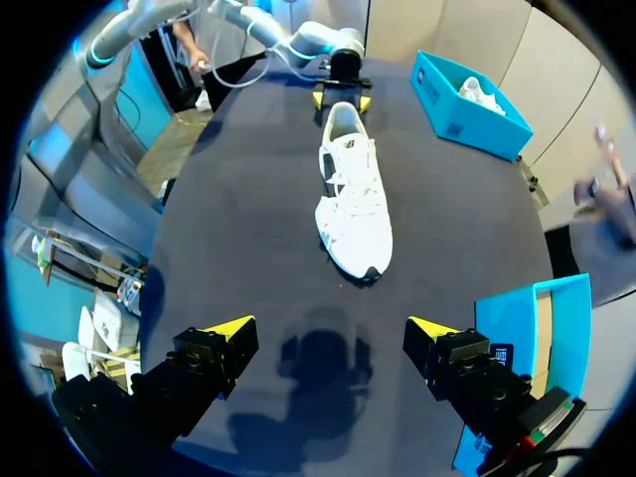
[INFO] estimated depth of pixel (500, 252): 0.336m
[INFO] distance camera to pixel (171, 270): 0.311m
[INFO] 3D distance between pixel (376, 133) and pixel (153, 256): 0.567m
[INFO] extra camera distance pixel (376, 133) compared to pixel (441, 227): 0.082m
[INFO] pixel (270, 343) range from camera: 0.280m
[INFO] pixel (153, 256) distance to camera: 0.319m
